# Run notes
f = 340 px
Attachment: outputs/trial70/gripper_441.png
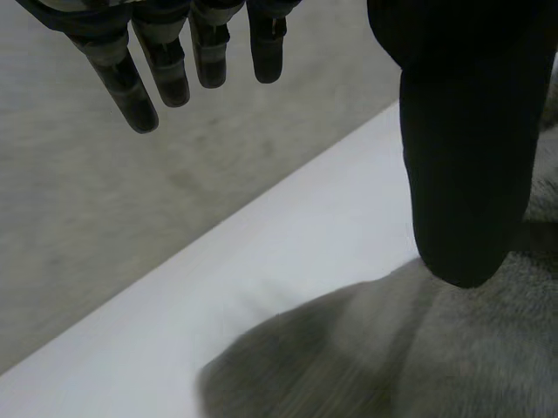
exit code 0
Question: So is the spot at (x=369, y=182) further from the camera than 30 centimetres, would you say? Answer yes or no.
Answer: yes

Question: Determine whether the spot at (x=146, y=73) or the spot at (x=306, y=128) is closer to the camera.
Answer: the spot at (x=146, y=73)

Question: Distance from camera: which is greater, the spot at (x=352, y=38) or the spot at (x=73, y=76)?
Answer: the spot at (x=352, y=38)

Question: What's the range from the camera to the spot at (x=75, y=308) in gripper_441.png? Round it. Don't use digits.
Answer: fifty-five centimetres

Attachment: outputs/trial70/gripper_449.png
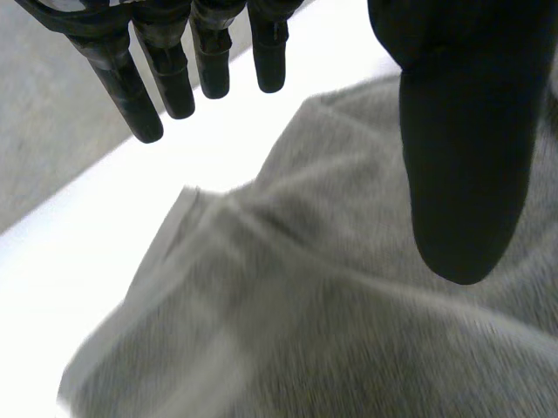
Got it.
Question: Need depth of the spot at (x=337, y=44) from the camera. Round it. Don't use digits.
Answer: fifty-five centimetres

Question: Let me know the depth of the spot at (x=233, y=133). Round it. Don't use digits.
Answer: forty-eight centimetres

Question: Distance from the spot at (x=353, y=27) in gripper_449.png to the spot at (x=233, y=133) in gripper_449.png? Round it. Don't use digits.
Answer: twenty-nine centimetres

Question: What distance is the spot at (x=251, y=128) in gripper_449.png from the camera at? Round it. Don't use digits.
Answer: forty-seven centimetres

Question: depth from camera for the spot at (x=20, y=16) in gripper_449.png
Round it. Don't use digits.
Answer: fifty-five centimetres

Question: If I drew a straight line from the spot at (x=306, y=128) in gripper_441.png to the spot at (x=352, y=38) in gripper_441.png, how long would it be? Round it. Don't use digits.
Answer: twenty-four centimetres

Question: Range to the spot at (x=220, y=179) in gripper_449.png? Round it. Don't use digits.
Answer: forty-one centimetres

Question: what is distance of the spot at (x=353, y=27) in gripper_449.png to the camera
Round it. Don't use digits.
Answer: fifty-eight centimetres

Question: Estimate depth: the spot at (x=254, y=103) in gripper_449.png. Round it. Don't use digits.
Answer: fifty-three centimetres

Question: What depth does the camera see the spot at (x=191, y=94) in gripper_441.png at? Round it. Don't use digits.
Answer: sixty-one centimetres

